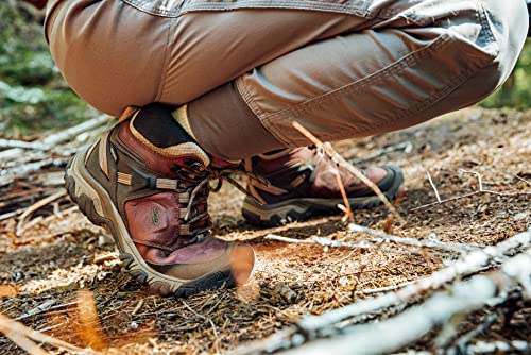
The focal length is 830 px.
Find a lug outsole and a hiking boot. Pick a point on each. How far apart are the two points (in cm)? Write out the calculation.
Lug outsole: pixel (131, 260), depth: about 111.8 cm
Hiking boot: pixel (158, 204), depth: about 113.6 cm
Gap in the image plane: about 8.2 cm
Depth gap = 113.6 - 111.8 = 1.8 cm
Distance = sqrt(gap in the image plane^2 + depth gap^2) = sqrt(8.2^2 + 1.8^2) = 8.4 cm
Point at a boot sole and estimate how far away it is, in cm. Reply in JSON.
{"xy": [122, 239], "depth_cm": 113.9}
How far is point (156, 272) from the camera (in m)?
1.100
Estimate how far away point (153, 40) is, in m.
1.076
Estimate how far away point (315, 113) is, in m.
1.081
